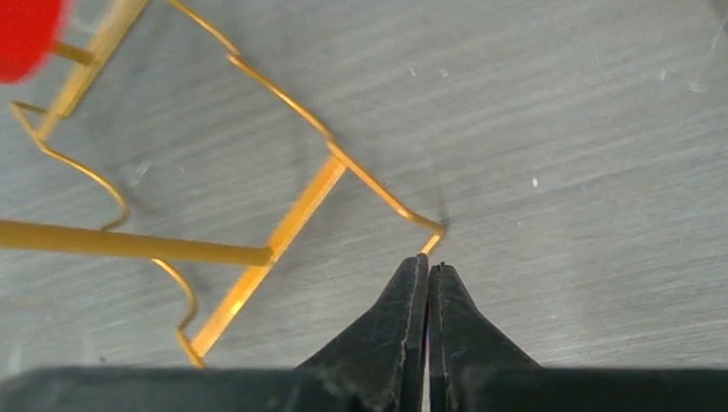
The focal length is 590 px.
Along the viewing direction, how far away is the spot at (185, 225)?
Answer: 448mm.
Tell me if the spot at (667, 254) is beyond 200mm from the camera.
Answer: Yes.
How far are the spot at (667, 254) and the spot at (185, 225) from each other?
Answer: 328mm.
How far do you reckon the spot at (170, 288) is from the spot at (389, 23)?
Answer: 244mm.
